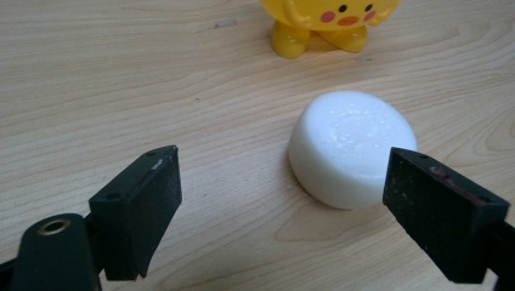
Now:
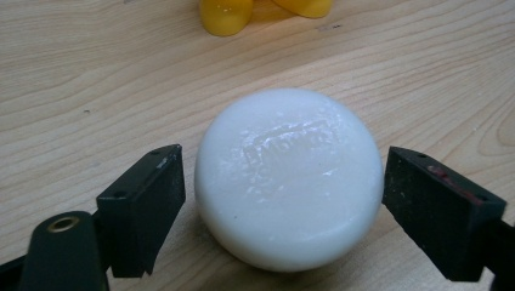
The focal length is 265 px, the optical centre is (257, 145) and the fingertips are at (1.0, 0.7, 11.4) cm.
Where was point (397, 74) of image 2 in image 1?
[414, 96]
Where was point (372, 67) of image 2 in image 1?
[395, 89]
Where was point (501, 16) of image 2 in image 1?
[486, 63]
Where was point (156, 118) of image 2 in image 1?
[247, 108]
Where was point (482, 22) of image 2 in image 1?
[473, 66]
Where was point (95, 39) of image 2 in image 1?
[196, 51]
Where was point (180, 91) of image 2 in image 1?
[262, 92]
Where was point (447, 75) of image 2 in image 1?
[450, 100]
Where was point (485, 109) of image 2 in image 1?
[477, 125]
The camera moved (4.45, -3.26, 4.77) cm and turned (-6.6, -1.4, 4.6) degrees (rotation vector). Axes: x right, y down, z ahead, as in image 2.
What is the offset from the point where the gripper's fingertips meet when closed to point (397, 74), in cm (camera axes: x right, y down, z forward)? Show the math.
Same point in image 1: (414, 96)
Lens distortion: small
Without the rotation = (414, 96) rotated by (6.6, 1.4, -4.6) degrees = (422, 49)
Parallax in x = 422 - 397 = 25 px
Pixels from centre = 422 - 257 = 165 px
Depth = (focal length * move right - pixels from centre * move ahead) / parallax = (265 * 4.45 - 165 * 4.77) / 25 = (1179.25 - 787.05) / 25 = 392.2 / 25 = 15.7 cm
Right of the camera = (x - centre x) * depth / focal length = (397 - 257) * 15.7 / 265 = 8.3 cm
Down from the camera = (y - centre y) * depth / focal length = (74 - 145) * 15.7 / 265 = -4.2 cm
Offset = (right, down, depth) - fingertips = (8.3, -4.2, 15.7) - (1.0, 0.7, 11.4) = (7.3, -4.9, 4.3) cm
If I closed now, would that point be between the fingertips? no
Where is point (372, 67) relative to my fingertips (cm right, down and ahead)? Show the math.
Same point in image 1: (395, 89)
Lens distortion: small
Without the rotation = (395, 89) rotated by (6.6, 1.4, -4.6) degrees = (402, 43)
Parallax in x = 402 - 372 = 30 px
Pixels from centre = 402 - 257 = 145 px
Depth = (focal length * move right - pixels from centre * move ahead) / parallax = (265 * 4.45 - 145 * 4.77) / 30 = (1179.25 - 691.65) / 30 = 487.6 / 30 = 16.3 cm
Right of the camera = (x - centre x) * depth / focal length = (372 - 257) * 16.3 / 265 = 7.1 cm
Down from the camera = (y - centre y) * depth / focal length = (67 - 145) * 16.3 / 265 = -4.8 cm
Offset = (right, down, depth) - fingertips = (7.1, -4.8, 16.3) - (1.0, 0.7, 11.4) = (6.1, -5.5, 4.9) cm
If I closed now, would that point be between the fingertips? no
